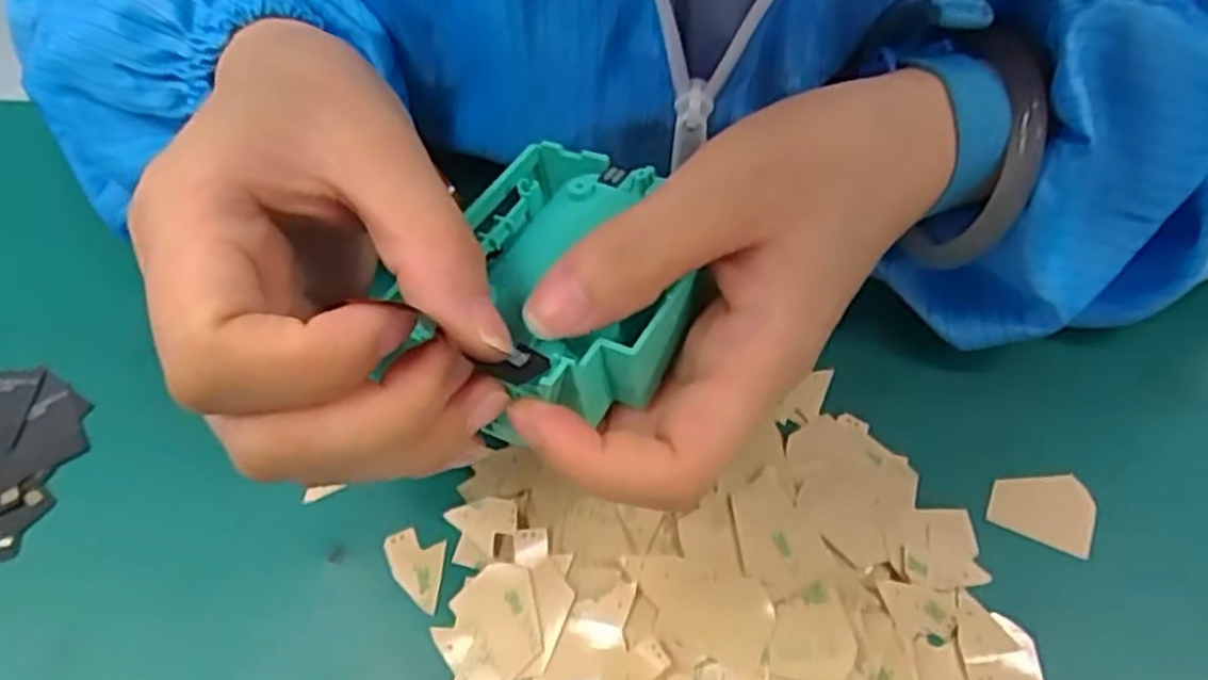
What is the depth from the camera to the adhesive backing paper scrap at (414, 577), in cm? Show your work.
Edges: (414, 529), (415, 604)
Actual size across the view ≈ 2.2 cm
Size in pixels = √((415 − 414)² + (604 − 529)²) = 75 px
Focal length ≈ 850 px
Distance = focal length × actual size ÷ size in pixels = 850 × 2.2 ÷ 75 = 24.9 cm
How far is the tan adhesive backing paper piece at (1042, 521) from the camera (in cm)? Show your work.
Edges: (992, 486), (1095, 526)
Actual size across the view ≈ 3.4 cm
Size in pixels = √((1095 − 992)² + (526 − 486)²) = 110 px
Distance = focal length × actual size ÷ size in pixels = 850 × 3.4 ÷ 110 = 26.3 cm
